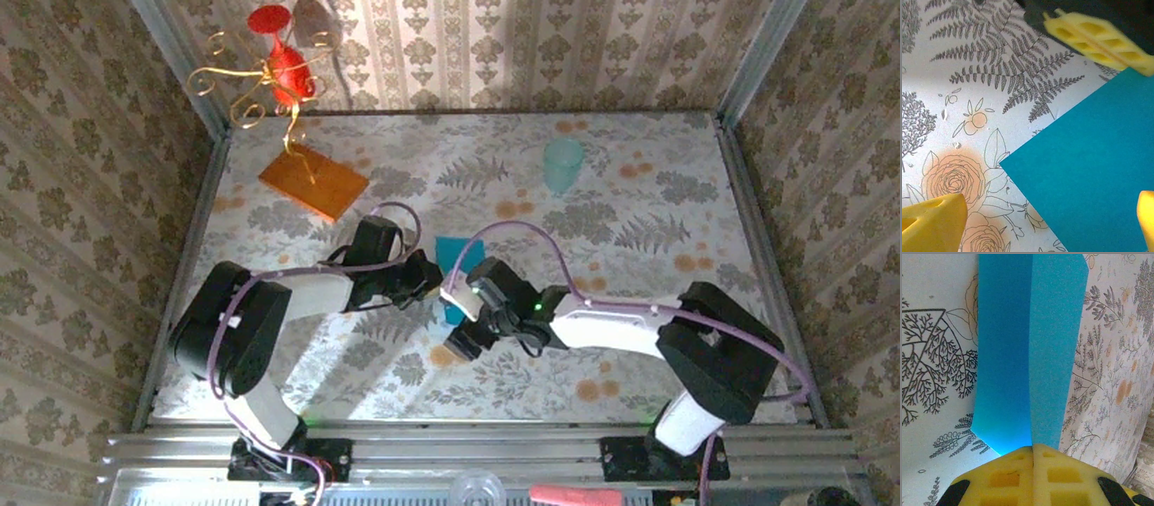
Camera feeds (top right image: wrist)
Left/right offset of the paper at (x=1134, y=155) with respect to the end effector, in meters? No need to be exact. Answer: right by 0.04 meters
